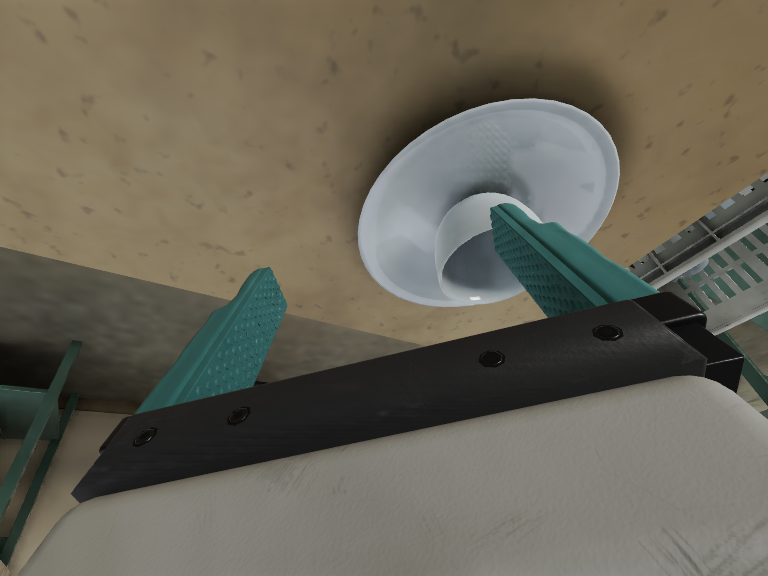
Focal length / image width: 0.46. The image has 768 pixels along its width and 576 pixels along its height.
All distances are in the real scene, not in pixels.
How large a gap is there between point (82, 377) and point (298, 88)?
246.2 cm

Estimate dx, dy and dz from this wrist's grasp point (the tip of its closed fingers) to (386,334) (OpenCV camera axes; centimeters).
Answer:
(0.4, 7.1, 25.8)

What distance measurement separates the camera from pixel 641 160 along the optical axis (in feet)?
0.960

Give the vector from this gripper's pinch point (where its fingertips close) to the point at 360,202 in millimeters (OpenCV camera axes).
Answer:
(-18, -53, 105)

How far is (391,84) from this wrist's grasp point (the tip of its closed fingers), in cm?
11.8

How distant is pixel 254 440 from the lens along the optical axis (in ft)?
0.216

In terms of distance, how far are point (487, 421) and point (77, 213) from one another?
0.327 metres

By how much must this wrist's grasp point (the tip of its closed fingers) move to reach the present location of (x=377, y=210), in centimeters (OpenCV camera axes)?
(-0.4, -4.3, 9.0)

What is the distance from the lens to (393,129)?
9.75 inches

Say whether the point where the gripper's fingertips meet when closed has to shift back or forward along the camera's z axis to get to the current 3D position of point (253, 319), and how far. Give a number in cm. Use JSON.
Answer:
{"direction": "back", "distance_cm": 3.1}

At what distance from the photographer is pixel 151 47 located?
0.644 feet

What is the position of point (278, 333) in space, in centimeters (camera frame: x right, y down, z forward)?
(-54.8, 23.6, 191.0)

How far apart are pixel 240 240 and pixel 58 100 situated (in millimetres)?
134

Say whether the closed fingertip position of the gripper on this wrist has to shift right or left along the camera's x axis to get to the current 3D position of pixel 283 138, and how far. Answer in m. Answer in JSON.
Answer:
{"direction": "left", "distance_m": 0.066}

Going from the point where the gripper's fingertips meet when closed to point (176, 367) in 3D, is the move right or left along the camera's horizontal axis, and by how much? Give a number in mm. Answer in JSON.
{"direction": "left", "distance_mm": 67}

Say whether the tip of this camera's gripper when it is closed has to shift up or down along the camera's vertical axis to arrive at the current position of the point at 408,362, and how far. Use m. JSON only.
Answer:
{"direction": "down", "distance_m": 0.029}

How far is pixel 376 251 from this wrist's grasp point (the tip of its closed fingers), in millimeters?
124

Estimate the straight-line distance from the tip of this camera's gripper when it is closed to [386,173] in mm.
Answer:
87

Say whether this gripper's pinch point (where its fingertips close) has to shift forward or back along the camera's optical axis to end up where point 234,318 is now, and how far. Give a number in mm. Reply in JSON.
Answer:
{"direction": "back", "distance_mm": 44}

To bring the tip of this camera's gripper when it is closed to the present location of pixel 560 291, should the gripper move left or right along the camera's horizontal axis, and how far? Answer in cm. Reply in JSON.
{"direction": "right", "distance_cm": 5.3}
